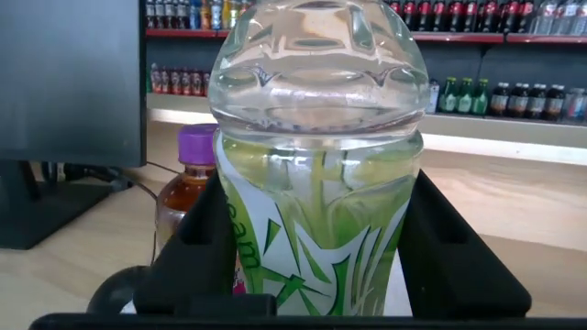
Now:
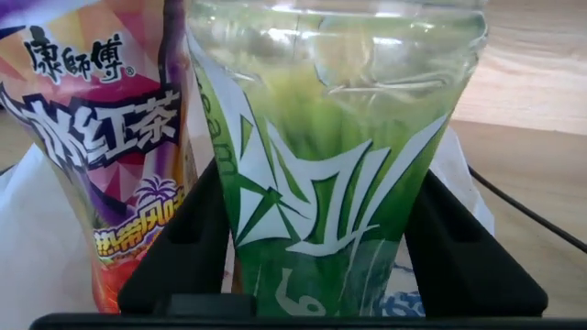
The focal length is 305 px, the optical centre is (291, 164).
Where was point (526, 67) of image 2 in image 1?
[506, 188]
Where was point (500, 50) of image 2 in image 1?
[482, 175]
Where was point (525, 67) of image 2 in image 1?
[504, 188]
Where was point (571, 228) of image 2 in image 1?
out of view
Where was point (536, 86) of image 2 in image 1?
[516, 203]
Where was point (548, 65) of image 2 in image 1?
[522, 187]
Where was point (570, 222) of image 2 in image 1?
out of view
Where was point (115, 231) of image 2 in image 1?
out of view
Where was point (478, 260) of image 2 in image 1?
on the gripper
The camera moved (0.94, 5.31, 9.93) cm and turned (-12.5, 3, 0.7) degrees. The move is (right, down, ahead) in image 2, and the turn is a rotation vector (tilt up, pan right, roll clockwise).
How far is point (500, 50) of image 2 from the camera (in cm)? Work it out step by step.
Same point in image 1: (482, 175)
Lens distortion: small
Corrected for the turn = (482, 175) rotated by (12.5, -3, -0.7) degrees = (463, 106)
Disparity in y = 106 - 50 = 56 px
Pixels from centre = 106 - 164 = -58 px
Depth = (focal length * move down - pixels from centre * move ahead) / disparity = (305 * 5.31 - (-58) * 9.93) / 56 = (1619.55 - (-575.94)) / 56 = 2195.49 / 56 = 39.2 cm
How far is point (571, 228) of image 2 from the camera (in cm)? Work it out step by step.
Same point in image 1: out of view, so can't triangulate
Depth by eye: about 26.3 cm
